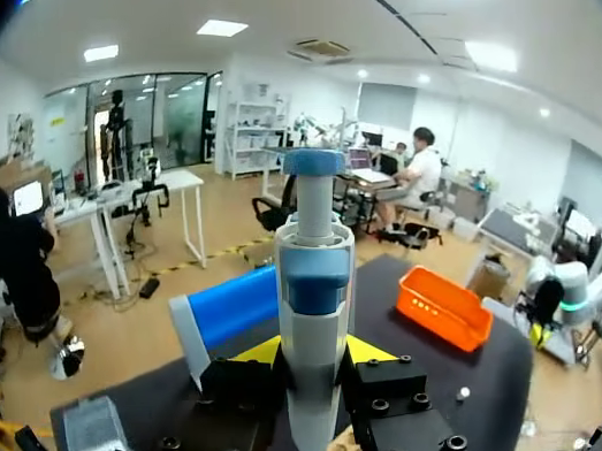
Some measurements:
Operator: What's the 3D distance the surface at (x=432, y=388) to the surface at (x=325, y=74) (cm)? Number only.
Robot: 596.1
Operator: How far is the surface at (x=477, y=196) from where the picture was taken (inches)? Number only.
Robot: 119.0
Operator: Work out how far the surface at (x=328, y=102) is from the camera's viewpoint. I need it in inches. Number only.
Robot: 208.7
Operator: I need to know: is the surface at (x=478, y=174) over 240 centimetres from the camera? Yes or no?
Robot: Yes.
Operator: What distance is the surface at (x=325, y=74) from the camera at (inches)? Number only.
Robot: 192.8
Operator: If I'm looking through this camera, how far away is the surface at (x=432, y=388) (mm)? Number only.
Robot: 387
